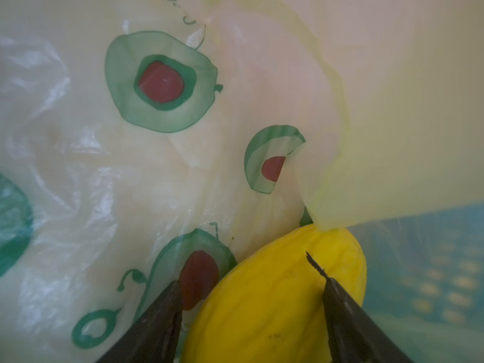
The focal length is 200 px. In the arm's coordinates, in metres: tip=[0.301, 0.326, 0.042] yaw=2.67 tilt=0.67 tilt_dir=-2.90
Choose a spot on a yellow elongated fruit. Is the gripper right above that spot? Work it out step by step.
Yellow elongated fruit: at (259, 323)
Where the gripper would land: (249, 290)
Error right in the picture ≈ -0.003 m
Error up in the picture ≈ -0.005 m
Picture right, in the arm's axes = (cos(yaw), sin(yaw)) = (cos(2.67), sin(2.67)) = (-0.891, 0.454)
Picture up, in the arm's axes = (-sin(yaw), cos(yaw)) = (-0.454, -0.891)
Move = error right · picture right + error up · picture up = -0.003 · (-0.891, 0.454) + (-0.005) · (-0.454, -0.891) = (0.005, 0.003) m
New position = tip + move = (0.301, 0.326) + (0.005, 0.003) = (0.306, 0.329) m
Distance to move = √(0.005² + 0.003²) = 0.006 m
Lined up (within 0.02 m)? 0.006 < 0.02, so yes
